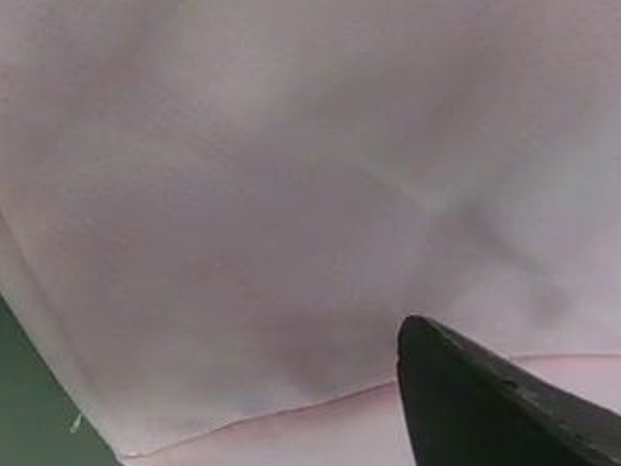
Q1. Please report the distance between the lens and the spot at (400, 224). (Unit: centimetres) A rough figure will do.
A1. around 15 cm

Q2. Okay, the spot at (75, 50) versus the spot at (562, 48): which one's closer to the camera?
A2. the spot at (75, 50)

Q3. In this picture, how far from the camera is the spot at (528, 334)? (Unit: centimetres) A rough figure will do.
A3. around 17 cm

